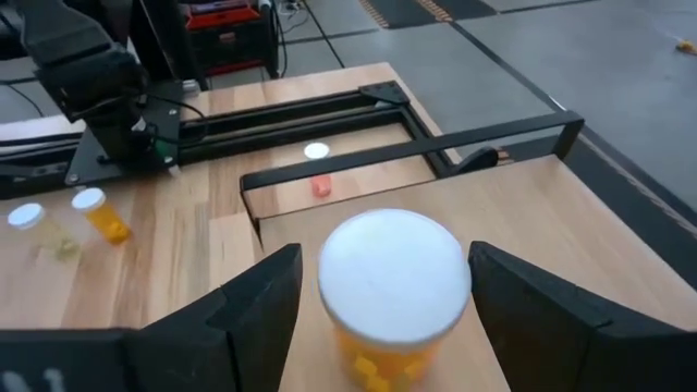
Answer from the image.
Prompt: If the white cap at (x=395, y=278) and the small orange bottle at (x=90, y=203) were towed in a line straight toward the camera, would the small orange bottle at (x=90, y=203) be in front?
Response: no

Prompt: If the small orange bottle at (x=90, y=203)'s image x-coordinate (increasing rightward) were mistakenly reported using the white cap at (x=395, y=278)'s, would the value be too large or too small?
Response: too large

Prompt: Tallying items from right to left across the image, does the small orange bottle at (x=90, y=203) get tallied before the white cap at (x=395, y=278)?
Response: no

